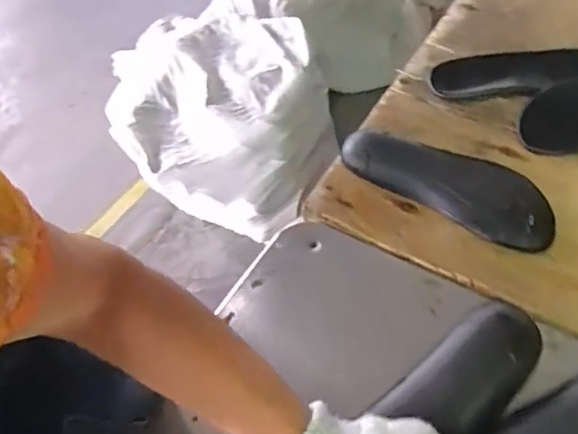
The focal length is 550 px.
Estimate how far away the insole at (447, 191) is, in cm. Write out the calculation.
Edge pixels: (349, 135), (555, 236)
Physical size ≈ 27.0 cm
Apparent size = √((555 - 349)² + (236 - 135)²) = 229 px
Distance = focal length × physical size / apparent size = 550 × 27.0 / 229 = 64.8 cm
